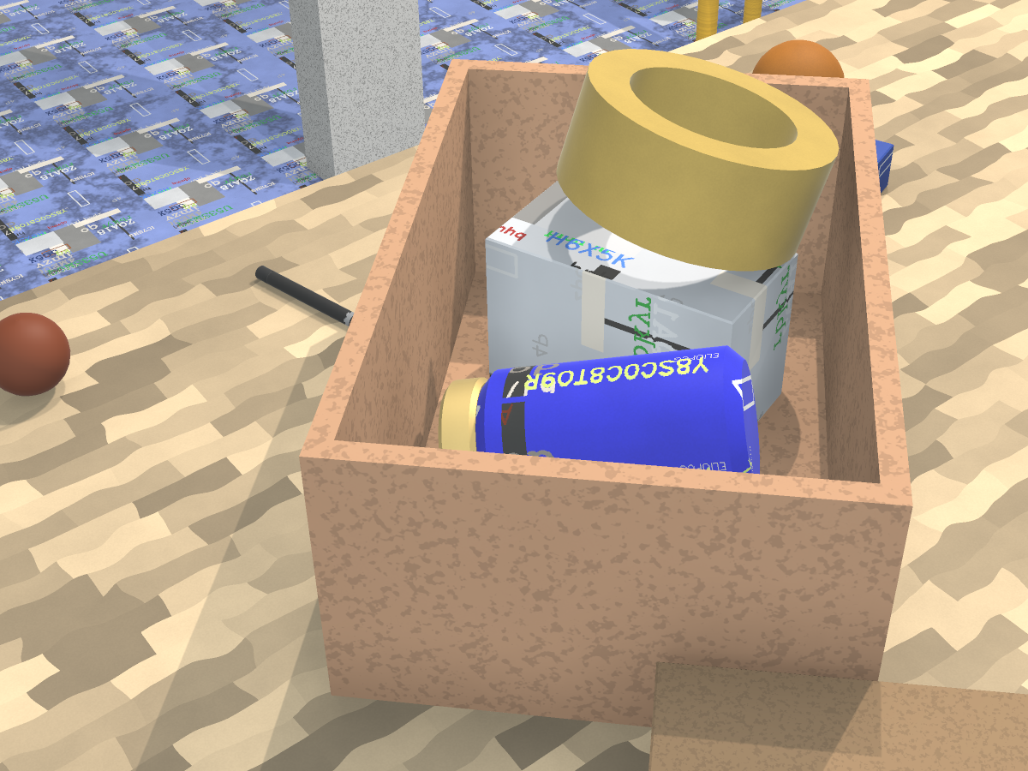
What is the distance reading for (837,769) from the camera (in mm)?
490

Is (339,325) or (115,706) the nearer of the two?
(115,706)

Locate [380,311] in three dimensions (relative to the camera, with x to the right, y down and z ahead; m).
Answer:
(-0.050, -0.028, 0.567)

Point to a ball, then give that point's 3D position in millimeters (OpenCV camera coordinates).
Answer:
[32,354], at (-224, -15, 698)

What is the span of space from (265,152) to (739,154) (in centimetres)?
182.8

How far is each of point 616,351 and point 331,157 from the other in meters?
1.620

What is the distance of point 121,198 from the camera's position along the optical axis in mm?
2246

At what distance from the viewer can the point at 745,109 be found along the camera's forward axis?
0.681 meters

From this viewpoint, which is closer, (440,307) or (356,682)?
(356,682)

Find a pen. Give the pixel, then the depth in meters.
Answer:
(304, 295), 0.776 meters

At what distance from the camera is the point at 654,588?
51.5 centimetres

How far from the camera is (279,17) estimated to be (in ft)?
9.009

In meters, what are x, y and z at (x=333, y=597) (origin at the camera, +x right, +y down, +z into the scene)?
(-0.065, 0.076, 0.541)

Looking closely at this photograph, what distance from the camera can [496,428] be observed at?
0.573 metres

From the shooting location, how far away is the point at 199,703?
1.877ft

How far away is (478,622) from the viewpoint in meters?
0.538

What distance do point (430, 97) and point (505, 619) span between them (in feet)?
6.684

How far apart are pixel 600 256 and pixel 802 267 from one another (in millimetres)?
153

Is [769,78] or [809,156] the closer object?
[809,156]
